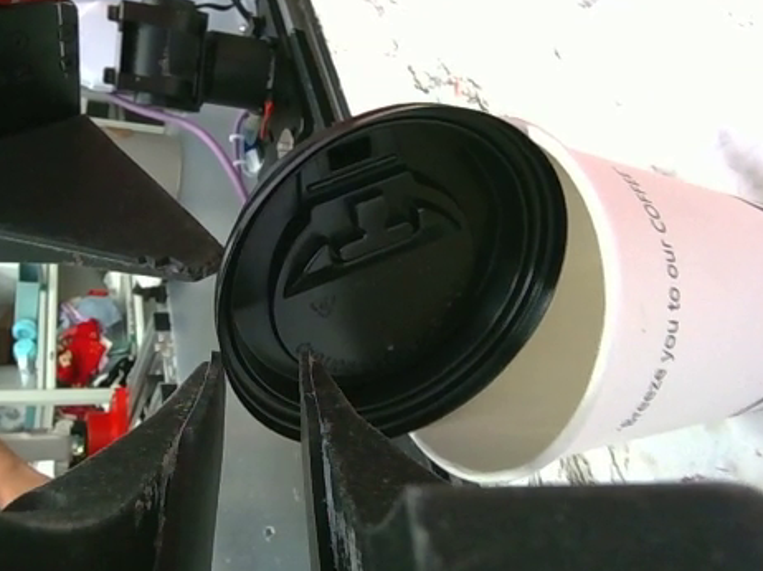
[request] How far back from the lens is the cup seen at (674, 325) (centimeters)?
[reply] 13.7
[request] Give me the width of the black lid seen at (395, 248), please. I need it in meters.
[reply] 0.079
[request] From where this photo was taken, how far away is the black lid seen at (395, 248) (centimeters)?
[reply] 15.4
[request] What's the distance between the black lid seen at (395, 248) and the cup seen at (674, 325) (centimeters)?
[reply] 6.2
